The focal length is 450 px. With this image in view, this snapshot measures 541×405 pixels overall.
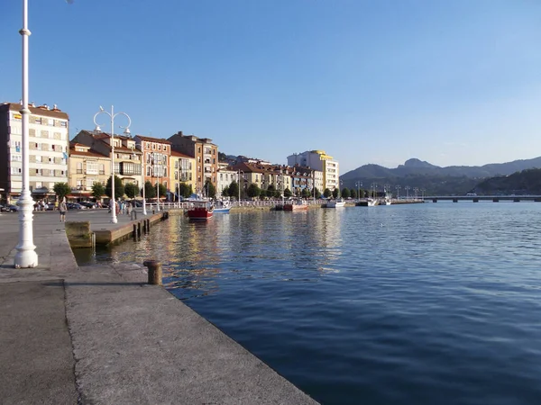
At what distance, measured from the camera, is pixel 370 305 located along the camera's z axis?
12.2m

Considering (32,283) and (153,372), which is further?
(32,283)

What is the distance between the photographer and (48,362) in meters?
5.36

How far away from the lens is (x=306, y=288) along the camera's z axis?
14.6 metres

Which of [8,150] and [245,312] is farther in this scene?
[8,150]

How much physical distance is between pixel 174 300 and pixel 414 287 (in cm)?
887

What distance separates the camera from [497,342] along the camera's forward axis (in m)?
9.19

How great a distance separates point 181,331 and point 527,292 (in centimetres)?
1191

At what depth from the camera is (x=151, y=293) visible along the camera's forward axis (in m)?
9.22

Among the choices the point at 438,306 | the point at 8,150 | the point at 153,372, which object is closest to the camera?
the point at 153,372

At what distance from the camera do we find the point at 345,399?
657 cm

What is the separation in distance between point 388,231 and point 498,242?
11508 millimetres

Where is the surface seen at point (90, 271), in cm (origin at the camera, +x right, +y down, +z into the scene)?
(-473, 181, 1188)

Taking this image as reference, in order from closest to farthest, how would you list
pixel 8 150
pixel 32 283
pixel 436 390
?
pixel 436 390
pixel 32 283
pixel 8 150

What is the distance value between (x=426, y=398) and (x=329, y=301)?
20.3ft

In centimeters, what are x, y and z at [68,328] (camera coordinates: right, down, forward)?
(-301, 188, 675)

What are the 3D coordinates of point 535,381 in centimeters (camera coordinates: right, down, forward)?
(422, 286, 721)

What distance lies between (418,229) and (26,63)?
39598mm

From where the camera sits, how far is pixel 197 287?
47.9 ft

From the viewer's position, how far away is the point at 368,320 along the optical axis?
421 inches

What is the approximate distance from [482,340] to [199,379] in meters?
6.80

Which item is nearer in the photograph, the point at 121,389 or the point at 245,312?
the point at 121,389

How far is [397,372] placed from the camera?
297 inches
